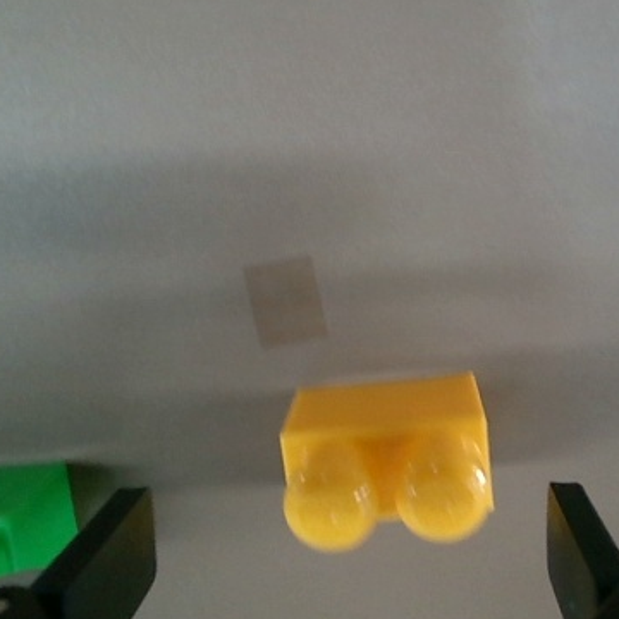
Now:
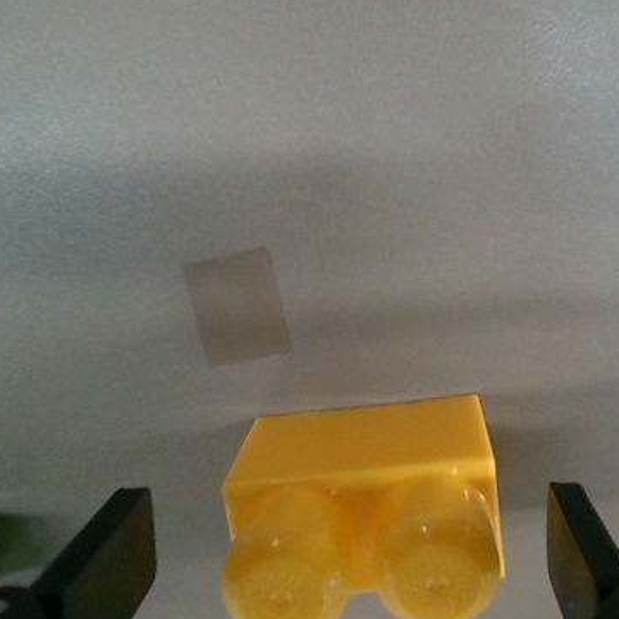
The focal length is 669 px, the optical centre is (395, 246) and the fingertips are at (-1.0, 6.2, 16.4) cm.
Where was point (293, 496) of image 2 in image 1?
[332, 444]
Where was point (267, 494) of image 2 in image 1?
[312, 443]
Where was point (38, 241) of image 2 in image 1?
[114, 241]
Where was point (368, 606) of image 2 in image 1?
[394, 525]
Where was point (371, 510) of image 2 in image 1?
[391, 456]
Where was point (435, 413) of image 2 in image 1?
[440, 385]
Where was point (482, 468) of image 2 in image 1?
[476, 426]
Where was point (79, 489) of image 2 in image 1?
[157, 443]
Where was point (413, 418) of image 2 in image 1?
[422, 388]
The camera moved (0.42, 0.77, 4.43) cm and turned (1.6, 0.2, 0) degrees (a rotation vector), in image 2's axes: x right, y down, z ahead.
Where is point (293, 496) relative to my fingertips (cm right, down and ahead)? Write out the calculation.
Match in image 1: (332, 444)
Lens distortion: small
Without the rotation = (332, 444) rotated by (-1.6, -0.2, 0) degrees = (329, 465)
Shift in x = 329 - 293 = 36 px
Pixels from centre = 329 - 395 = -66 px
Depth = (focal length · move right - pixels from centre · move ahead) / shift = (669 · 0.42 - (-66) · 4.43) / 36 = (280.98 - (-292.38)) / 36 = 573.36 / 36 = 15.9 cm
Right of the camera = (x - centre x) · depth / focal length = (293 - 395) · 15.9 / 669 = -2.4 cm
Down from the camera = (y - centre y) · depth / focal length = (496 - 246) · 15.9 / 669 = 5.9 cm
Offset = (right, down, depth) - fingertips = (-2.4, 5.9, 15.9) - (-1.0, 6.2, 16.4) = (-1.4, -0.3, -0.5) cm
Would closing now pinch that exact spot? yes
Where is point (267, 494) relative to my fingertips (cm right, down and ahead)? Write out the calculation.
Match in image 1: (312, 443)
Lens distortion: small
Without the rotation = (312, 443) rotated by (-1.6, -0.2, 0) degrees = (309, 464)
Shift in x = 309 - 267 = 42 px
Pixels from centre = 309 - 395 = -86 px
Depth = (focal length · move right - pixels from centre · move ahead) / shift = (669 · 0.42 - (-86) · 4.43) / 42 = (280.98 - (-380.98)) / 42 = 661.96 / 42 = 15.8 cm
Right of the camera = (x - centre x) · depth / focal length = (267 - 395) · 15.8 / 669 = -3.0 cm
Down from the camera = (y - centre y) · depth / focal length = (494 - 246) · 15.8 / 669 = 5.9 cm
Offset = (right, down, depth) - fingertips = (-3.0, 5.9, 15.8) - (-1.0, 6.2, 16.4) = (-2.0, -0.3, -0.6) cm
Would closing now pinch that exact spot? maybe
